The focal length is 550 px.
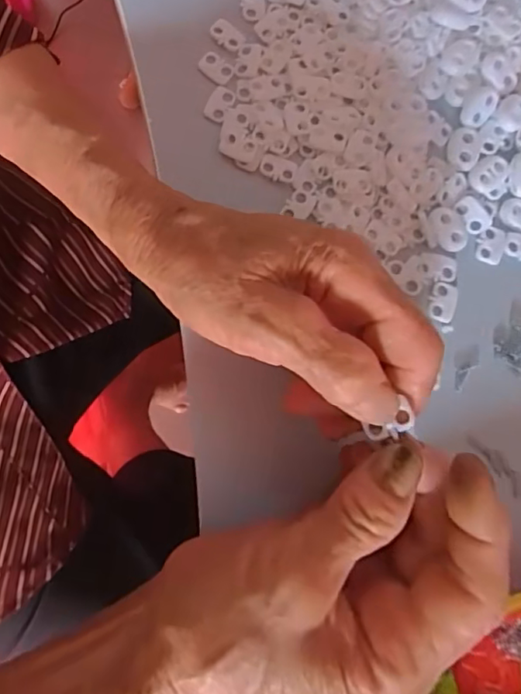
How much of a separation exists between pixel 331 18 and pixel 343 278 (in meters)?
0.155

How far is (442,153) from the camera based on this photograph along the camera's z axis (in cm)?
27.3

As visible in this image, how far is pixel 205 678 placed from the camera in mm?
197

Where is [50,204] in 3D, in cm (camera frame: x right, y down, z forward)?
(-17.2, -11.7, 41.1)

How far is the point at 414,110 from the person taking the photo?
264 millimetres

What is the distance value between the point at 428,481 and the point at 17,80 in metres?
0.236

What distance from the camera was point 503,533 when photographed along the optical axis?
199mm

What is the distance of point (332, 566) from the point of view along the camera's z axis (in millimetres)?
198

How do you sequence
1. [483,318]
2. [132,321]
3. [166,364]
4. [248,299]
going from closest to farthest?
[248,299] → [483,318] → [132,321] → [166,364]

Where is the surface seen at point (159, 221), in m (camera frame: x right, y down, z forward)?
(-0.038, -0.048, 0.197)

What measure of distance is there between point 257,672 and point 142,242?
0.142 metres

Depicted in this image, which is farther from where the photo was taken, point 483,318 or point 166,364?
point 166,364

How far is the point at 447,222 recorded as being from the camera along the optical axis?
0.896 ft

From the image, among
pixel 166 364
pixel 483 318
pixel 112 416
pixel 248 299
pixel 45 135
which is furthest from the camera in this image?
pixel 166 364

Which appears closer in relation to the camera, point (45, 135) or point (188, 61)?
point (45, 135)

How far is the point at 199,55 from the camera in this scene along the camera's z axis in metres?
0.250

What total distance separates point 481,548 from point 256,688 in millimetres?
82

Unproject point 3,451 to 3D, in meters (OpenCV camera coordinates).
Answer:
(-0.190, 0.073, 0.403)

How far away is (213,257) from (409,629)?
0.133 meters

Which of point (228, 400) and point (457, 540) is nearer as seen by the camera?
point (457, 540)

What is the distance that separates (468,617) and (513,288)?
0.150 m

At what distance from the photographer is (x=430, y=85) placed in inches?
10.42

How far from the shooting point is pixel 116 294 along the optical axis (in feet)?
1.611
